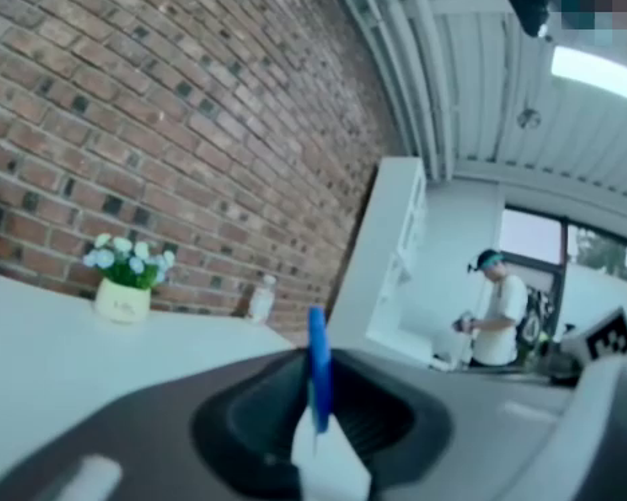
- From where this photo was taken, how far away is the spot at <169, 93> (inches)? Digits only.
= 14
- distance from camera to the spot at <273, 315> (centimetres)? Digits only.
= 87
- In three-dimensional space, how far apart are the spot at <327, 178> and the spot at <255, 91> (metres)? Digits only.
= 0.51
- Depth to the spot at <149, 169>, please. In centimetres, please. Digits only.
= 39
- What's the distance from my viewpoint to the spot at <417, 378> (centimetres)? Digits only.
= 6
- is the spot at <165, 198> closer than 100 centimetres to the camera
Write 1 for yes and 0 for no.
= 1
